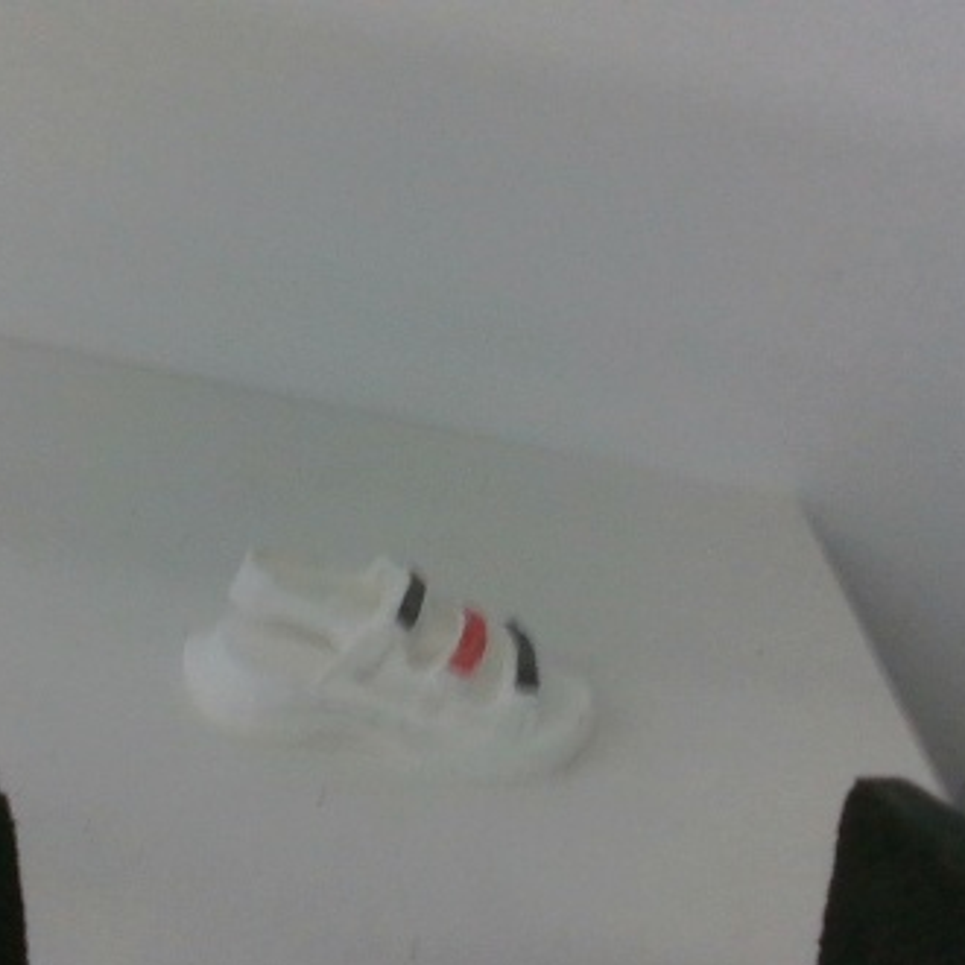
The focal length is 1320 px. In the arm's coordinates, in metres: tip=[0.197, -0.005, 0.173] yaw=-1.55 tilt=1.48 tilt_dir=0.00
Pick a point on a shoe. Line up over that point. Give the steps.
Shoe: pixel (387, 674)
Where the gripper would land: below the picture
Offset right in the picture ~ 0.028 m
Offset up in the picture ~ 0.257 m
Picture right, in the arm's axes = (cos(yaw), sin(yaw)) = (cos(-1.55), sin(-1.55)) = (0.021, -1.000)
Picture up, in the arm's axes = (-sin(yaw), cos(yaw)) = (1.000, 0.021)
Move = offset right * picture right + offset up * picture up = 0.028 * (0.021, -1.000) + 0.257 * (1.000, 0.021) = (0.258, -0.023) m
Goal = tip + move = (0.197, -0.005) + (0.258, -0.023) = (0.455, -0.028) m
Length of the move = sqrt(0.258**2 + (-0.023)**2) = 0.259 m
Lined up before the move (within 0.02 m)? 0.259 >= 0.02, so no
